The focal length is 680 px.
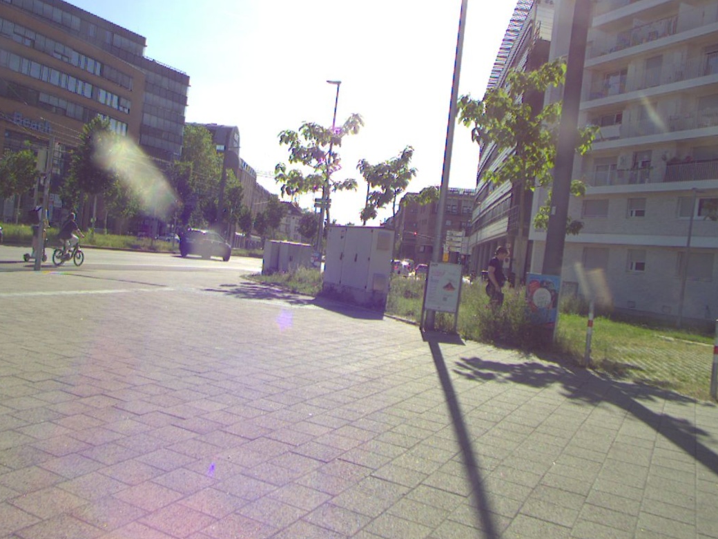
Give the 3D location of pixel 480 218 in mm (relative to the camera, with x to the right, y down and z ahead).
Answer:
(13852, -5719, 80404)

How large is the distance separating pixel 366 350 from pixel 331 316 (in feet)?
14.5

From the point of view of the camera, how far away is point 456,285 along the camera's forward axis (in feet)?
43.2

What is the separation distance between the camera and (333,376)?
7315 mm

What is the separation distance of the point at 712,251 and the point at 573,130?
101 feet

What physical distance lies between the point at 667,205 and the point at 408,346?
35.1 meters

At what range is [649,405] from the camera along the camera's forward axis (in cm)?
796

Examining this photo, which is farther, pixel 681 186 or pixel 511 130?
pixel 681 186

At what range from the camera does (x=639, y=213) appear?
143 feet

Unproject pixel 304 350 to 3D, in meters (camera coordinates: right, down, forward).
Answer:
(-0.72, 1.01, 8.80)

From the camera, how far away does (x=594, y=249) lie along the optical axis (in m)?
46.8

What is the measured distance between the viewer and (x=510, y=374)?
29.3ft

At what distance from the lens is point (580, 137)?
14476mm

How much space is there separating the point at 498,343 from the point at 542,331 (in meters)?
0.77

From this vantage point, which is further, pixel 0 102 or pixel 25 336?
pixel 0 102

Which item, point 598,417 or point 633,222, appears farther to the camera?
point 633,222

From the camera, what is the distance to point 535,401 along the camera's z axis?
7.36 metres

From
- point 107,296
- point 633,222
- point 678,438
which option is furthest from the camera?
point 633,222

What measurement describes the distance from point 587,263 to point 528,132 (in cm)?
3455

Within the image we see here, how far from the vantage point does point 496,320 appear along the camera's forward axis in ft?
40.3

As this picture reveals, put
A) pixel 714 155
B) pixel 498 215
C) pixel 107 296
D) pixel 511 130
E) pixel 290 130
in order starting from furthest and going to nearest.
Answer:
pixel 498 215, pixel 714 155, pixel 290 130, pixel 511 130, pixel 107 296

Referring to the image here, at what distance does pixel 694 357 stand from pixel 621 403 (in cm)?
780

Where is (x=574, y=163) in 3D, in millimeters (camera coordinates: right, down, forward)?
(3720, -1784, 12316)
